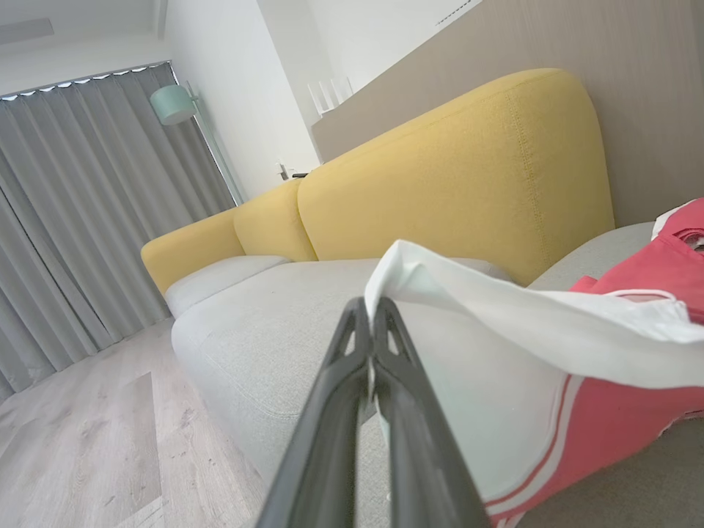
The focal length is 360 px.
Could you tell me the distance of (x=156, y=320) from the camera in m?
3.174

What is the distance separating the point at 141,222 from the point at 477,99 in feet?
10.340

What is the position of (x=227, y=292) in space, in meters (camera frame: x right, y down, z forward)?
(-0.426, 0.100, 1.249)

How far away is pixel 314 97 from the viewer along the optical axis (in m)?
1.826

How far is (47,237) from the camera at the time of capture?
110.28 inches

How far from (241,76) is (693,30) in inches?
84.13

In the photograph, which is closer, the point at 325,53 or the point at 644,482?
the point at 644,482

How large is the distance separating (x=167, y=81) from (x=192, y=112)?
2.132 ft

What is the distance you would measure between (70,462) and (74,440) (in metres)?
0.211

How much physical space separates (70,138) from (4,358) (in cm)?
175.5

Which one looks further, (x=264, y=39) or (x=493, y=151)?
(x=264, y=39)

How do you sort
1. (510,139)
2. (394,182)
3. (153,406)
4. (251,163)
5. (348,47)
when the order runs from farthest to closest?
1. (251,163)
2. (348,47)
3. (153,406)
4. (394,182)
5. (510,139)

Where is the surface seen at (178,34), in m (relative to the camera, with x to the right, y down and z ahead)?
(-1.286, -1.708, 2.727)

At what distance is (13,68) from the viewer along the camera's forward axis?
265.6 centimetres

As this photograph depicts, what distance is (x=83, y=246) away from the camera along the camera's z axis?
291.5 cm

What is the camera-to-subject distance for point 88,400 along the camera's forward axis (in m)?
1.899

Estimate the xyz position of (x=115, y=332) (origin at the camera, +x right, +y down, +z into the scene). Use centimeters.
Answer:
(-197.6, 57.5, 302.2)

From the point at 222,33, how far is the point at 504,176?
2.125 metres

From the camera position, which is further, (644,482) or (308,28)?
(308,28)

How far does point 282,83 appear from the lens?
1820 millimetres

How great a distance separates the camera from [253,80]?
2.076 metres

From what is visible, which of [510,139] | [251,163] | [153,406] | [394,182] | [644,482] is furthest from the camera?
[251,163]

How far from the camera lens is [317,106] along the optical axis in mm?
1798
